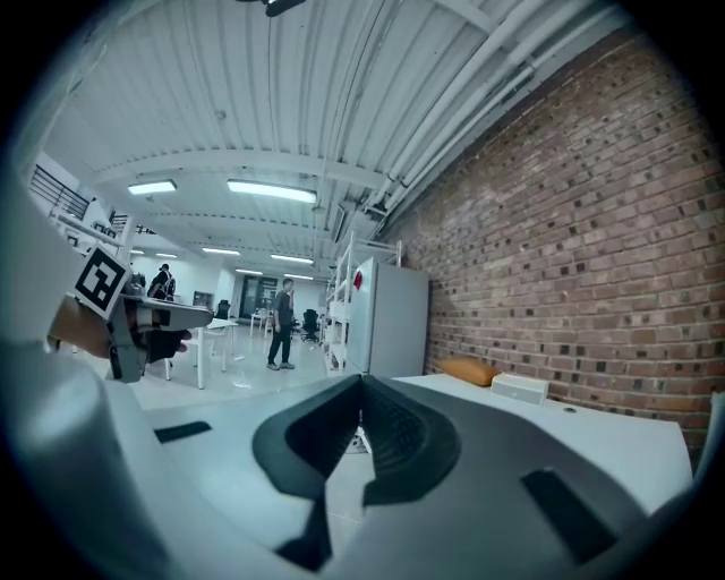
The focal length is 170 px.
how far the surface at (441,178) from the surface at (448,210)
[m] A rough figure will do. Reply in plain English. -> Straight-line distance, the surface at (441,178) to the surface at (448,210): 0.4 m.
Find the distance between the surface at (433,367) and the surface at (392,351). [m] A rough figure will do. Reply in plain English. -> The surface at (433,367) and the surface at (392,351) sit about 0.4 m from each other.
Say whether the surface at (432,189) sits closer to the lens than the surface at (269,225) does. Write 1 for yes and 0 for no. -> 1
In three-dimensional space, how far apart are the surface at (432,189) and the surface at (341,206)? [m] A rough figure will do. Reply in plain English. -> The segment joining the surface at (432,189) and the surface at (341,206) has a length of 1.4 m.
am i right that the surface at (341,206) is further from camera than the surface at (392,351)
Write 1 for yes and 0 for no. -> 1
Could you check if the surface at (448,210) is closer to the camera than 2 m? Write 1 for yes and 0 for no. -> 1
